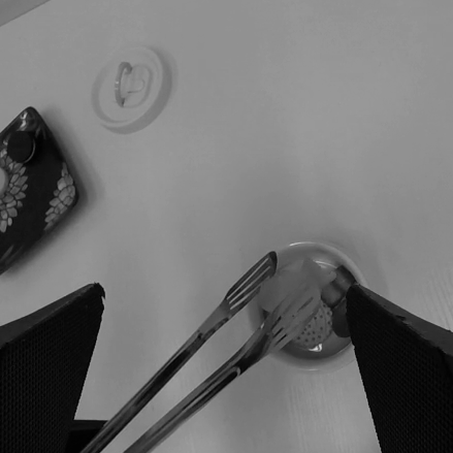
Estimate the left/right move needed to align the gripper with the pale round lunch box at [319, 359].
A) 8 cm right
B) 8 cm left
A)
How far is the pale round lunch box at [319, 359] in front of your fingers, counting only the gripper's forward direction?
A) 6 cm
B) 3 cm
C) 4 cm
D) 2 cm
A)
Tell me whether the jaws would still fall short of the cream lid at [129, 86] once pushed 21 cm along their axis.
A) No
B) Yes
B)
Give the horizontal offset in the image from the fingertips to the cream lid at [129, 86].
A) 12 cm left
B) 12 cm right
A)
